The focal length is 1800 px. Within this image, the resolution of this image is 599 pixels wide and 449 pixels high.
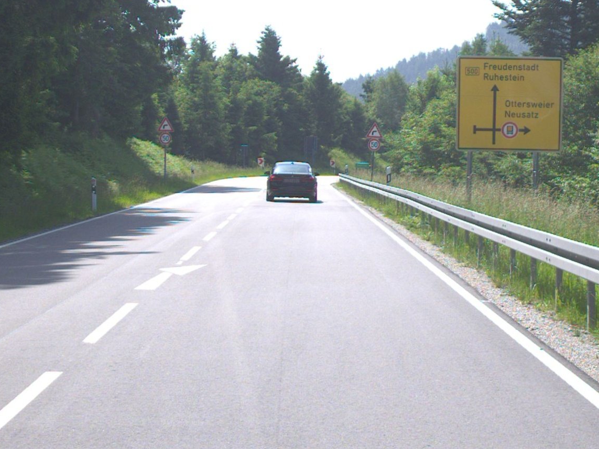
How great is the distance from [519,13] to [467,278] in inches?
2065

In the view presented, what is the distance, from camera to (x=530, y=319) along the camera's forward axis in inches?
676

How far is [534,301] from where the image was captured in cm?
1924

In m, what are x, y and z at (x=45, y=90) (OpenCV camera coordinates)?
(-7.20, -3.77, 51.00)

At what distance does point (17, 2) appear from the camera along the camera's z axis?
45.7 metres

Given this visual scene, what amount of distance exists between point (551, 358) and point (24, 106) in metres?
37.6

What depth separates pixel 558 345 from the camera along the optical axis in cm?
1466

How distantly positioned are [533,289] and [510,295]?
0.88 feet

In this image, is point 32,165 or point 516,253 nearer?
point 516,253

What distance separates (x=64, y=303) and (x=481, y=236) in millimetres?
10838

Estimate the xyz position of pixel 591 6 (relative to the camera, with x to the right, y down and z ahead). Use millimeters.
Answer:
(11636, -8645, 71346)

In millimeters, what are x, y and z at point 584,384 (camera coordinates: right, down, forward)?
(1915, 1073, 12079)

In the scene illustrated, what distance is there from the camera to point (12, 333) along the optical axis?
1532cm

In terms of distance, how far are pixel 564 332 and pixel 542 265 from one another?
213 inches

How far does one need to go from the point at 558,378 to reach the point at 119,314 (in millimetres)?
5696

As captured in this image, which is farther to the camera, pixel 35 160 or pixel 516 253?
pixel 35 160

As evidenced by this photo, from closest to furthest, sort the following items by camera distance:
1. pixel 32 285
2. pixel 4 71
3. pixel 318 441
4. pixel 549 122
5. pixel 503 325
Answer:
pixel 318 441
pixel 503 325
pixel 32 285
pixel 549 122
pixel 4 71

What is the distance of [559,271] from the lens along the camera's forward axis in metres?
20.3

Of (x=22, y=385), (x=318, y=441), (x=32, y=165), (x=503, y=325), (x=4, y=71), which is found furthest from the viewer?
(x=32, y=165)

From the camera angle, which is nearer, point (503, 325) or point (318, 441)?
point (318, 441)

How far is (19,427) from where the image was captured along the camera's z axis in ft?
33.3

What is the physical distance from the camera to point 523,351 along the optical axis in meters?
14.2

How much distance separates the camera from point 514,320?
16854mm
